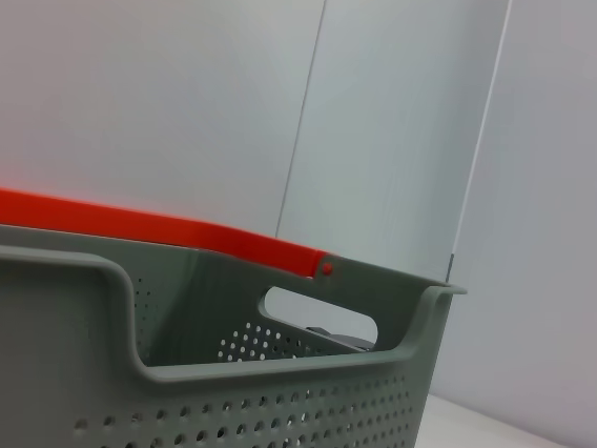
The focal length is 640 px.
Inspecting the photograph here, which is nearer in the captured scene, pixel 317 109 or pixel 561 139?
pixel 317 109

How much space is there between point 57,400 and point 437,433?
0.644m

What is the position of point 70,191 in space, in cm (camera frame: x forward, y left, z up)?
(46.4, 16.5, 2.3)

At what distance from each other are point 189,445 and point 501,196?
2.504 ft

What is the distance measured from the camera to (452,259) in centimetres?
94.7

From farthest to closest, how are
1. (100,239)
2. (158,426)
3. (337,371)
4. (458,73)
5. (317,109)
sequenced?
1. (458,73)
2. (317,109)
3. (100,239)
4. (337,371)
5. (158,426)

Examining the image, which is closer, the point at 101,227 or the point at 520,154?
the point at 101,227

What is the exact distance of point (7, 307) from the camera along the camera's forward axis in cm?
17.4

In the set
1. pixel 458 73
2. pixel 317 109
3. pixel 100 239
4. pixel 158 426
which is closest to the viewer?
pixel 158 426

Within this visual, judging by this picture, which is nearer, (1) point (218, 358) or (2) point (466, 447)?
(1) point (218, 358)

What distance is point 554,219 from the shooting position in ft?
2.856

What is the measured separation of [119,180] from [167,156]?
49 millimetres

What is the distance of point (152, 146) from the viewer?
1.678 ft

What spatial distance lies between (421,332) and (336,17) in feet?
1.326

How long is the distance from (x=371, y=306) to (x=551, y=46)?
601mm

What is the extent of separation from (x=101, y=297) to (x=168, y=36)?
0.356m

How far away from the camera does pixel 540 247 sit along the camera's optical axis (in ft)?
2.879

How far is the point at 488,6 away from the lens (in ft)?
2.889

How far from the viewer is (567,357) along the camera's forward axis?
849 mm

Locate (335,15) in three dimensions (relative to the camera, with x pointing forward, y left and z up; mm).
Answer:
(648, -37, 209)

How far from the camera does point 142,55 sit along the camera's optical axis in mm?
488

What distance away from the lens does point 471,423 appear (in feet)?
2.745

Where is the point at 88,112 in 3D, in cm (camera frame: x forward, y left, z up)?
(46.3, 15.1, 8.1)
